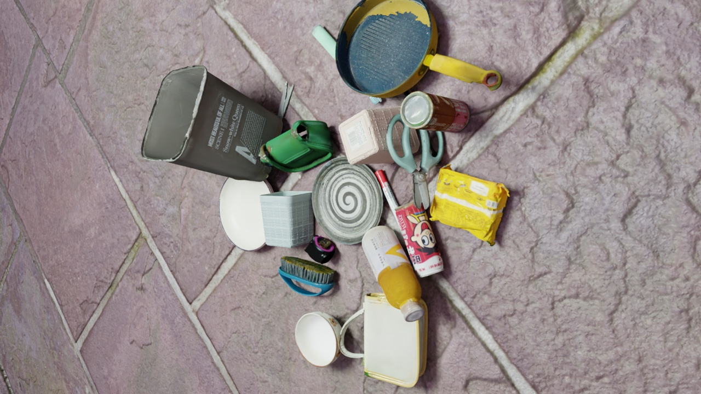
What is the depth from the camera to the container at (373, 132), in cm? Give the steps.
Opposite edges: (339, 136), (417, 136)
Actual size across the line of sight ≈ 14.1 cm
Size in pixels = 417 - 339 = 78 px
Focal length ≈ 500 px
Depth = focal length * actual size / size in pixels = 500 * 14.1 / 78 = 90.4 cm
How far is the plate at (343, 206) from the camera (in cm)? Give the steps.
Opposite edges: (344, 156), (344, 244)
Actual size across the line of sight ≈ 17.8 cm
Size in pixels = 244 - 156 = 88 px
Depth = focal length * actual size / size in pixels = 500 * 17.8 / 88 = 101.1 cm
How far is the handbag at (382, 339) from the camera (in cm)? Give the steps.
Opposite edges: (382, 293), (382, 381)
Actual size across the line of sight ≈ 16.9 cm
Size in pixels = 381 - 293 = 88 px
Depth = focal length * actual size / size in pixels = 500 * 16.9 / 88 = 96.0 cm
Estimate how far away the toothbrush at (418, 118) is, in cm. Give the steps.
Opposite edges: (410, 93), (437, 163)
Actual size across the line of sight ≈ 13.7 cm
Size in pixels = sqrt((437 - 410)^2 + (163 - 93)^2) = 75 px
Depth = focal length * actual size / size in pixels = 500 * 13.7 / 75 = 91.3 cm
